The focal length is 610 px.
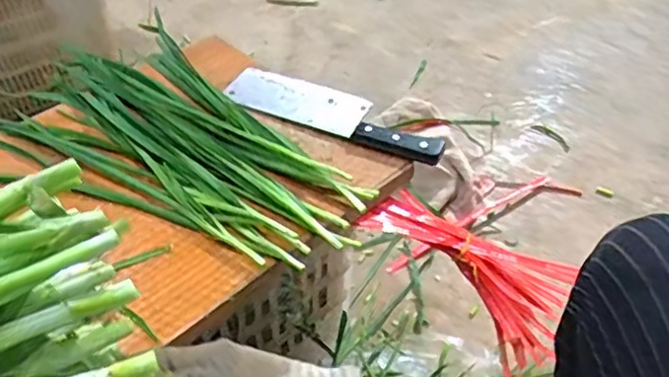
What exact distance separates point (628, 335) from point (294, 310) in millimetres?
301

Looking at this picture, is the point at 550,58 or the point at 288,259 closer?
the point at 288,259

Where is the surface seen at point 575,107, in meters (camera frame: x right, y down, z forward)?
(0.479, -0.162, 1.208)

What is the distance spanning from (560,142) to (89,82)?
0.82 m

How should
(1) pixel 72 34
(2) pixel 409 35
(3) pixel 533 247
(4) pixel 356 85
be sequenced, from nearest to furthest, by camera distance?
(3) pixel 533 247, (1) pixel 72 34, (4) pixel 356 85, (2) pixel 409 35

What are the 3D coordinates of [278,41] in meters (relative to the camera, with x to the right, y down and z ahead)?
(-0.135, -0.355, 1.473)

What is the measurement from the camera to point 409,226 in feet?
2.01

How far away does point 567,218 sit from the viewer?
999mm

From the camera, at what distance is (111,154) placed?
0.64 m

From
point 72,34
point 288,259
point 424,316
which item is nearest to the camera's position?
point 288,259

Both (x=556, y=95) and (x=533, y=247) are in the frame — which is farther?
(x=556, y=95)

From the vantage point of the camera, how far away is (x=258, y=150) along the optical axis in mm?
630

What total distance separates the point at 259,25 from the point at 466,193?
0.77m

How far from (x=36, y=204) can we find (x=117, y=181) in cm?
40.0

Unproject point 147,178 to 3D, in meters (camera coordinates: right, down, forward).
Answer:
(-0.188, -0.010, 0.612)

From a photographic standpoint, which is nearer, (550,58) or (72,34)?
(72,34)

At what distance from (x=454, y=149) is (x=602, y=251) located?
0.59m

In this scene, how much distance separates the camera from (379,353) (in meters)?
0.71

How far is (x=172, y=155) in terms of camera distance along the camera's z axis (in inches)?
24.84

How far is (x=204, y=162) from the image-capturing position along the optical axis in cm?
62.5

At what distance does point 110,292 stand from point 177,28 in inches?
53.27

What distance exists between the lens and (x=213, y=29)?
1464mm

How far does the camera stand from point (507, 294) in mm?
609
